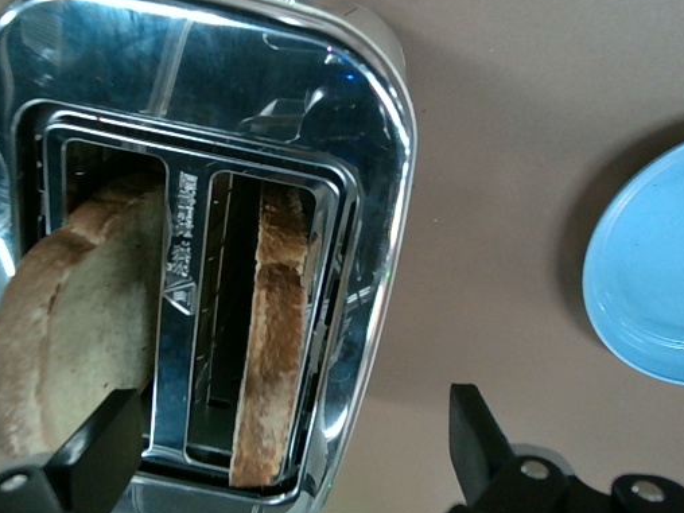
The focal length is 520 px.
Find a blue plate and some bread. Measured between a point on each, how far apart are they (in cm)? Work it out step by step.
Blue plate: pixel (672, 249), depth ≈ 35.4 cm
Bread: pixel (278, 323), depth ≈ 16.2 cm
Offset in the image plane ≈ 25.0 cm
Depth offset = 35.4 − 16.2 = 19.2 cm
Total distance = √(offset in the image plane² + depth offset²) = √(25.0² + 19.2²) = 31.5 cm
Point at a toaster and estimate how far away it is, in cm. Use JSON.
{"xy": [212, 80], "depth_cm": 16.3}
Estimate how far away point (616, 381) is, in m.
0.409
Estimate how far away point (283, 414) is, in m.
0.169
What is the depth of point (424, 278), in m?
0.390
